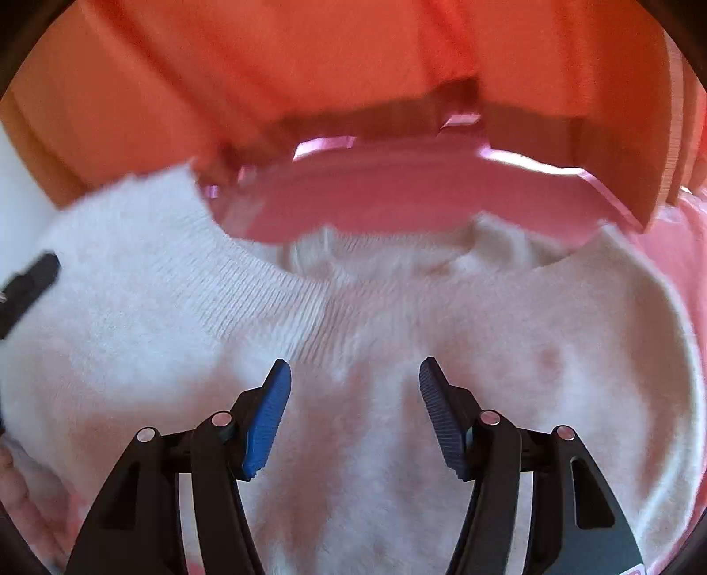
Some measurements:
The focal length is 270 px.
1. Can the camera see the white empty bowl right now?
No
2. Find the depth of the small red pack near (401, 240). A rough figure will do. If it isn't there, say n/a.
n/a
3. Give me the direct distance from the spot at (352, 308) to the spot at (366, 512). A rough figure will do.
Roughly 16 centimeters
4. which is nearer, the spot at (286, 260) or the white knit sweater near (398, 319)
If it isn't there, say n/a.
The white knit sweater near (398, 319)
